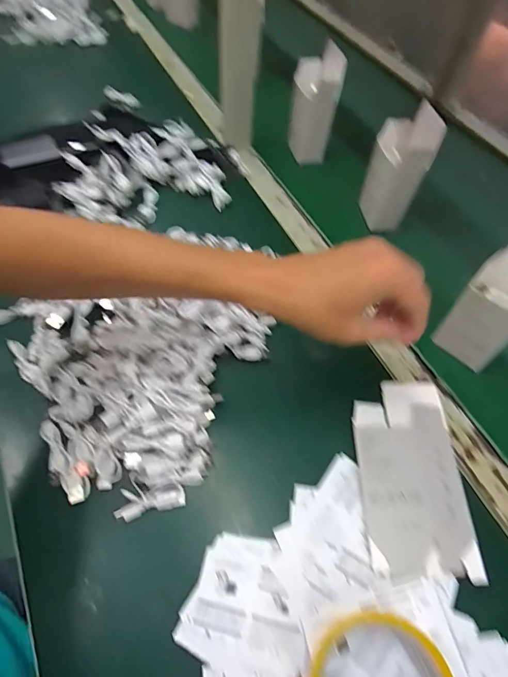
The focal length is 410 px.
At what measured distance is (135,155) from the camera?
23.32 inches

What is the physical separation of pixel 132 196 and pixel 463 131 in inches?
24.72

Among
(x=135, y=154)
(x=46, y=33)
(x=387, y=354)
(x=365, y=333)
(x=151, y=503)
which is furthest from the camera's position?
(x=46, y=33)

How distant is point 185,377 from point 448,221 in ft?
2.359

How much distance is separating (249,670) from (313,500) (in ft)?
0.451

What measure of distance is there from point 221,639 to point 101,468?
17.6 centimetres

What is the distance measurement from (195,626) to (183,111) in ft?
2.924

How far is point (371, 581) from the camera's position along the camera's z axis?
34.3 cm

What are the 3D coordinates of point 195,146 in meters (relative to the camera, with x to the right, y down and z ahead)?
(-0.089, -0.292, 0.627)

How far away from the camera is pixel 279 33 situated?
3.747 feet

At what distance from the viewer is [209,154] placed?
638mm

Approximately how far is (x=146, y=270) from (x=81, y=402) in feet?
0.609

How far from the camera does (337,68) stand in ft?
1.862

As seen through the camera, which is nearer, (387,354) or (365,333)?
(365,333)

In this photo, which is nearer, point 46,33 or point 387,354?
point 387,354

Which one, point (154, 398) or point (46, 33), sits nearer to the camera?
point (154, 398)

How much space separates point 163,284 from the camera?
311mm

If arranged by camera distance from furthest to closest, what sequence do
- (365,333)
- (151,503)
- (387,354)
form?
(387,354)
(151,503)
(365,333)

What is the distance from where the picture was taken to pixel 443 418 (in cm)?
43.0

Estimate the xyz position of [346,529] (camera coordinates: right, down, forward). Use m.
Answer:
(0.083, 0.172, 0.370)

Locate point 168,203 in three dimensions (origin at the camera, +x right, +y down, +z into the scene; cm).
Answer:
(-12.4, -19.5, 59.5)

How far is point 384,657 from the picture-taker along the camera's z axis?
1.015 ft

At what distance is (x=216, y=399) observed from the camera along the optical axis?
42.5cm
